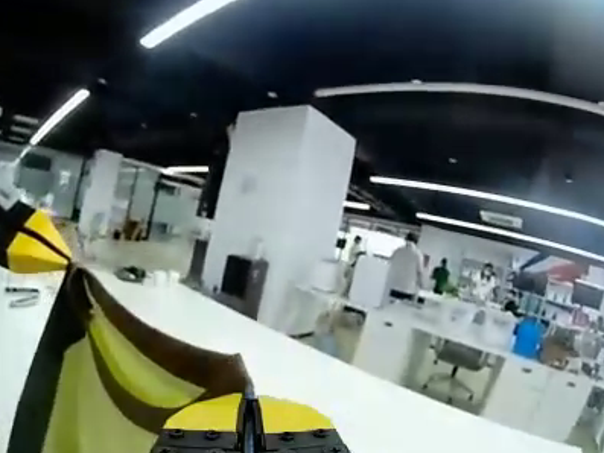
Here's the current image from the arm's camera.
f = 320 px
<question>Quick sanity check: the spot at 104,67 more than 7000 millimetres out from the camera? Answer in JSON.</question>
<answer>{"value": false}</answer>
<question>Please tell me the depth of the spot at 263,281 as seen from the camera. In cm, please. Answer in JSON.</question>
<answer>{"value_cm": 304.5}</answer>
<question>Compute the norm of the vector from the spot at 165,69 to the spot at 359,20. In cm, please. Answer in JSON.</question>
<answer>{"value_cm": 214.5}</answer>
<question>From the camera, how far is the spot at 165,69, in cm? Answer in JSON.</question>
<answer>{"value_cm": 298.1}</answer>
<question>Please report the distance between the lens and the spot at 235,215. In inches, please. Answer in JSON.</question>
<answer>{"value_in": 136.2}</answer>
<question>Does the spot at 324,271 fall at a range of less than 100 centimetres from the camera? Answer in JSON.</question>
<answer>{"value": false}</answer>
